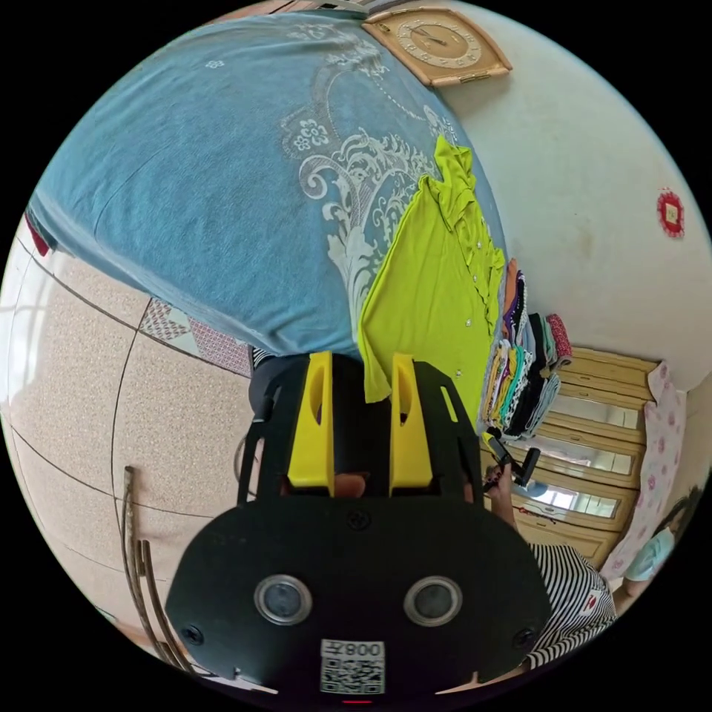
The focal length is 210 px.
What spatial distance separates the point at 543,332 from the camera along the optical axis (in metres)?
1.20

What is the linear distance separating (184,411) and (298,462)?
0.78 m

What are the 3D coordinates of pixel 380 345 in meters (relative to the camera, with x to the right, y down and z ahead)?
(0.030, -0.021, 0.262)

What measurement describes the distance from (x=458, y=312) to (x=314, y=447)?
0.51m

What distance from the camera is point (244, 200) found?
0.13m

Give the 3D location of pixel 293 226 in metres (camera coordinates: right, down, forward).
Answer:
(-0.060, -0.126, 0.165)

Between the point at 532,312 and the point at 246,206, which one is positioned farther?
the point at 532,312

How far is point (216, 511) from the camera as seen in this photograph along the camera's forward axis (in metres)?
0.67

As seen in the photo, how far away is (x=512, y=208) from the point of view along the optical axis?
0.73m

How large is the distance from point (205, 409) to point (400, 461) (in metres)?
0.80

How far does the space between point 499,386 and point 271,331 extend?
1048 millimetres

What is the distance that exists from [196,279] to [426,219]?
377 mm

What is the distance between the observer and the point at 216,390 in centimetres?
64.2

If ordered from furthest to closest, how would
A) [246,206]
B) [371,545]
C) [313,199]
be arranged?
1. [313,199]
2. [246,206]
3. [371,545]

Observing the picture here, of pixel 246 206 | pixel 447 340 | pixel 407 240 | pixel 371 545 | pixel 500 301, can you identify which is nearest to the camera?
pixel 371 545

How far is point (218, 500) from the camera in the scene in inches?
26.51

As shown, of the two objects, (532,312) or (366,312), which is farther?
(532,312)

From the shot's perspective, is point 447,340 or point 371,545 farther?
point 447,340

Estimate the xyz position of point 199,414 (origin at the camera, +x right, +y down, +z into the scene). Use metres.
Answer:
(-0.567, 0.189, 0.603)

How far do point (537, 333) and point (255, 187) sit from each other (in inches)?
71.93

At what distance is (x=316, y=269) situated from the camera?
18.8cm

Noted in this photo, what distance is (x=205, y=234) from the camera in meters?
0.12

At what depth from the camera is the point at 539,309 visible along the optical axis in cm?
130.0
